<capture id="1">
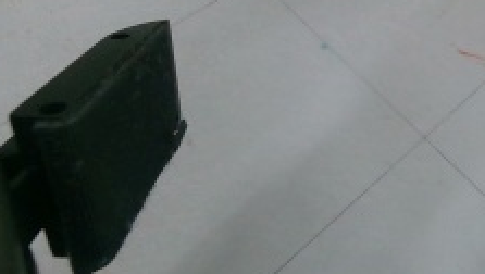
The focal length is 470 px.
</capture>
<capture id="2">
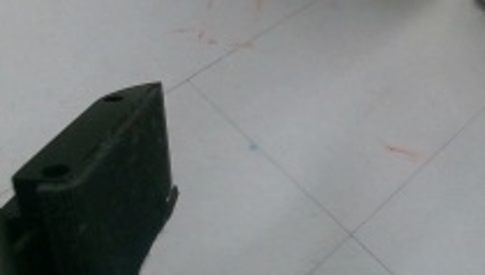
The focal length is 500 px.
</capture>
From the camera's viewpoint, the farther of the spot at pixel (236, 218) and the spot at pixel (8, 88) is the spot at pixel (8, 88).
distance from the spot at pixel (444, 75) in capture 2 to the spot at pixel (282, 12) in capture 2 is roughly 78 mm
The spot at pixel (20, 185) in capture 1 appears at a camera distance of 77 mm.
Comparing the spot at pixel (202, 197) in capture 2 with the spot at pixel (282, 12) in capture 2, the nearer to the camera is the spot at pixel (202, 197) in capture 2.
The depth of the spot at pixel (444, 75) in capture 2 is 211 mm.
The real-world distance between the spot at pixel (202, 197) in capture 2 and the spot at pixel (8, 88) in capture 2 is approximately 91 mm.
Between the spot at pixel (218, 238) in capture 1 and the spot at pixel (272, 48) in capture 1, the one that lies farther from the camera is the spot at pixel (272, 48) in capture 1.
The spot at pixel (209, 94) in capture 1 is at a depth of 165 mm.
